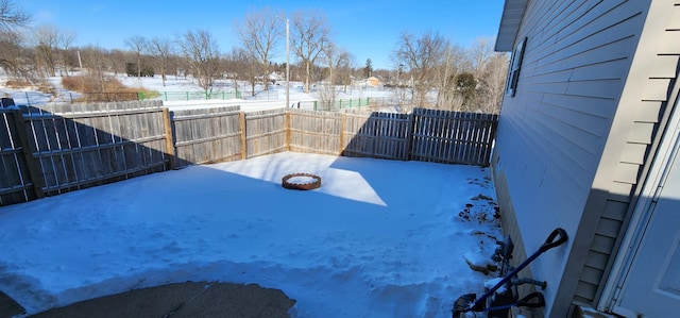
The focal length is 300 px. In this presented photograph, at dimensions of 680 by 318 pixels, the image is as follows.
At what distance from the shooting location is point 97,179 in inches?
252

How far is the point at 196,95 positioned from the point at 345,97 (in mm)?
16445

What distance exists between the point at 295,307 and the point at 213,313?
81cm

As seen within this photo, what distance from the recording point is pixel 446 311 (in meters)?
2.93

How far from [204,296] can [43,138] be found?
16.4 ft

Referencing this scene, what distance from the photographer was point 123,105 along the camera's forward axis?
6.66 metres

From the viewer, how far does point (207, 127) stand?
27.9ft

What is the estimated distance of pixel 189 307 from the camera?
3.02 meters

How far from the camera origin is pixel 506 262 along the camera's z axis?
3021mm

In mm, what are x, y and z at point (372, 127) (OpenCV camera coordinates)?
(1096, -1078, 10125)

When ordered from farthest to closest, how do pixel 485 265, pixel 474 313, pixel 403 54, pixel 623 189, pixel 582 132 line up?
pixel 403 54, pixel 485 265, pixel 474 313, pixel 582 132, pixel 623 189

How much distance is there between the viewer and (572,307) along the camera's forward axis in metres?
1.91

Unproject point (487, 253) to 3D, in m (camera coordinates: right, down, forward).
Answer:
(1.94, 1.25, 3.95)

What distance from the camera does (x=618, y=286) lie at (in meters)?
1.80

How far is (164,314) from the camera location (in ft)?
9.62

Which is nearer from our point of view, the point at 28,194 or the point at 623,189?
the point at 623,189

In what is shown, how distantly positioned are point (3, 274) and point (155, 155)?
4512mm

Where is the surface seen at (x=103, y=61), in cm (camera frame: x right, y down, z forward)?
(-2732, -1129, 3459)

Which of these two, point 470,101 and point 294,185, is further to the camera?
point 470,101

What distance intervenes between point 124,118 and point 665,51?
8.33 m

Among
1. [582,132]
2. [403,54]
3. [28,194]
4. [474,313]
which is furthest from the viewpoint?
[403,54]

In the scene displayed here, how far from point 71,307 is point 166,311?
95cm

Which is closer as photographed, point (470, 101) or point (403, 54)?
point (470, 101)
